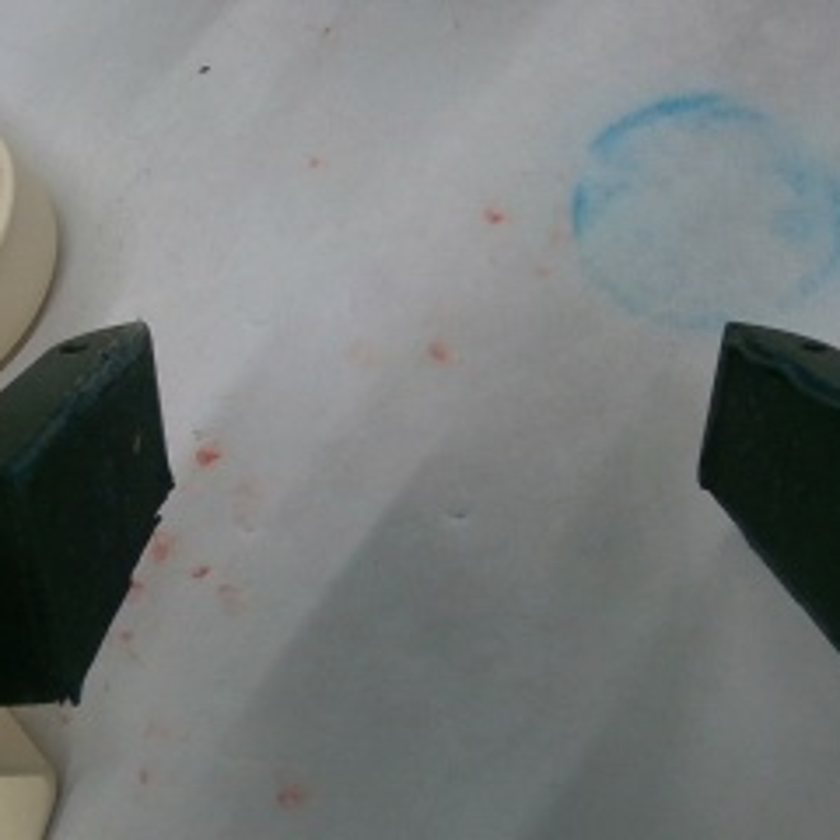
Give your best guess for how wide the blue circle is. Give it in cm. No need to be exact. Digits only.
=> 5
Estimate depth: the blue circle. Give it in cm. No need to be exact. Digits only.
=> 13
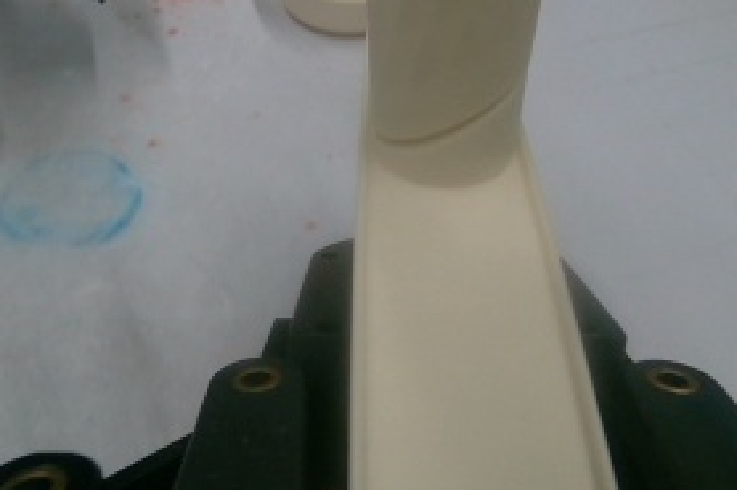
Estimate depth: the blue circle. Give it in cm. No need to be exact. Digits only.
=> 20
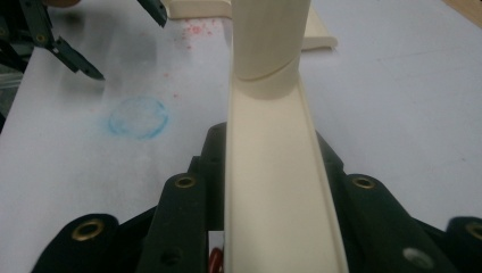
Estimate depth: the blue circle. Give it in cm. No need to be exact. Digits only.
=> 20
